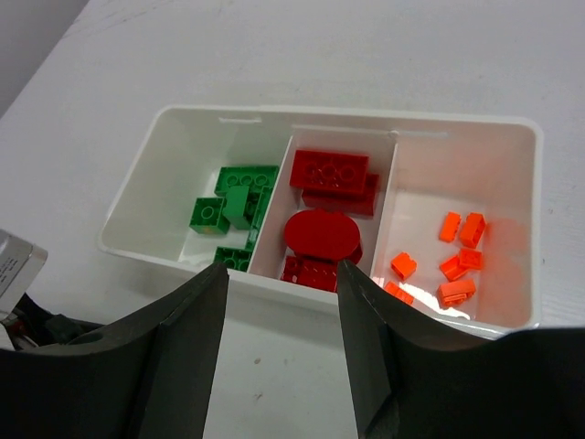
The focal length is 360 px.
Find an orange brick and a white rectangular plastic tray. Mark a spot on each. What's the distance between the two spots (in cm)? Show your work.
Orange brick: at (452, 223), depth ≈ 29.5 cm
White rectangular plastic tray: at (440, 164), depth ≈ 28.3 cm
Difference in the image plane ≈ 4.9 cm
Depth difference = 29.5 - 28.3 = 1.2 cm
Straight-line distance = √(difference in the image plane² + depth difference²) = √(4.9² + 1.2²) = 5.0 cm
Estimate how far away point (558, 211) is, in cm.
28.9
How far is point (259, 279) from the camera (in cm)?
22.6
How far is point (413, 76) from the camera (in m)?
0.383
